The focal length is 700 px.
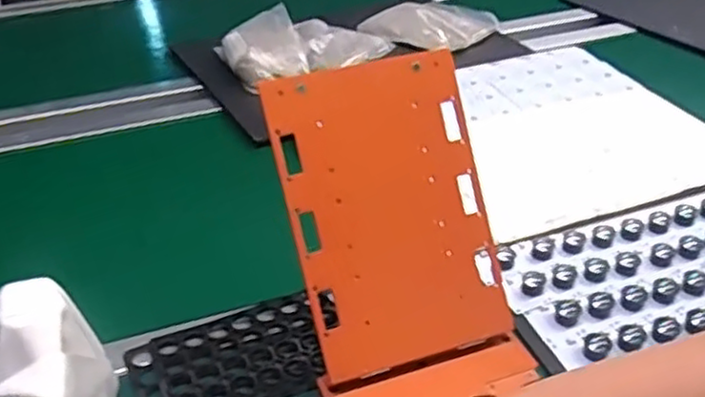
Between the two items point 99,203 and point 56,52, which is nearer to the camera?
point 99,203

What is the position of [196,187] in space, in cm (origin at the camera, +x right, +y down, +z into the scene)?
(-22.0, -1.4, 96.4)

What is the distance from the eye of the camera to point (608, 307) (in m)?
0.633

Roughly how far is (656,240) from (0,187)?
2.586 ft

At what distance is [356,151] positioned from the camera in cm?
54.0

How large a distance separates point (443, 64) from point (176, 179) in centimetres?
51.2

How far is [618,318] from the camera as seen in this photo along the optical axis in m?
0.630

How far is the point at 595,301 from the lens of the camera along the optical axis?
2.080 feet

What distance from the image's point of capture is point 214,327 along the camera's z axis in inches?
24.24

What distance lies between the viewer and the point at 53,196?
916 millimetres

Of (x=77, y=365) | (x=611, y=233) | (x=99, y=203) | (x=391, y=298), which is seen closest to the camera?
(x=77, y=365)

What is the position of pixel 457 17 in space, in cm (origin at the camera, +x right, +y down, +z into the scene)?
(16.2, -28.1, 114.2)

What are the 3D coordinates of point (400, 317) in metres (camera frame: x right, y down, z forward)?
(0.036, 0.093, 0.538)

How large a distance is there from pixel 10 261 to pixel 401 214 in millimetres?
620

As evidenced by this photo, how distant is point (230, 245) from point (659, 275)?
0.551 metres

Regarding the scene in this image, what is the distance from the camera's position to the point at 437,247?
0.556 metres

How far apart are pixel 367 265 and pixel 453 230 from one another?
0.078 meters

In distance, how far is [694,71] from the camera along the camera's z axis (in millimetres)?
1333

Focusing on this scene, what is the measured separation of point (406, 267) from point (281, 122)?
14.7 centimetres

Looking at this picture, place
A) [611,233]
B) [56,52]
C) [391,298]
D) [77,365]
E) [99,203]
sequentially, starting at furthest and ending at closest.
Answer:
1. [56,52]
2. [99,203]
3. [611,233]
4. [391,298]
5. [77,365]

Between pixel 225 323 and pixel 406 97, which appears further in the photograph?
pixel 225 323

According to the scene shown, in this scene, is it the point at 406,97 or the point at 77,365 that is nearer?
the point at 77,365

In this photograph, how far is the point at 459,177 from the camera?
0.565m
